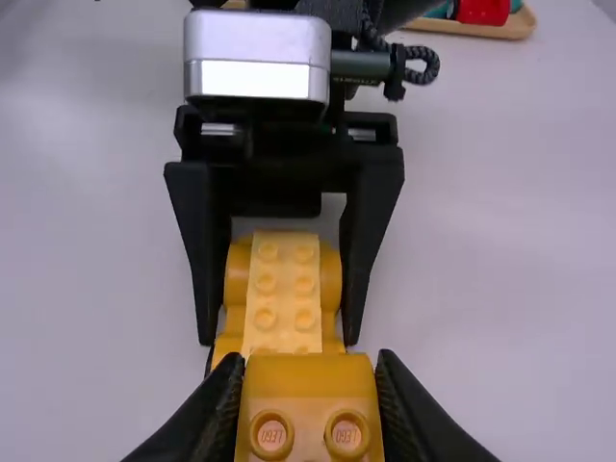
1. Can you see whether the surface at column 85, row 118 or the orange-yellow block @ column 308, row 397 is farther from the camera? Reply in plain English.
That's the surface at column 85, row 118.
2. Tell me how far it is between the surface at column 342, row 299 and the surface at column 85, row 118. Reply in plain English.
It comes to 0.235 m.
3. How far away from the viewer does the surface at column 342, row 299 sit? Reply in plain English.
Estimated at 0.167 m.
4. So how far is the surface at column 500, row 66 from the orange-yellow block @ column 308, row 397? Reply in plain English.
Somewhere around 0.398 m.
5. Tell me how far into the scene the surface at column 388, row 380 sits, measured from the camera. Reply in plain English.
Looks like 0.078 m.
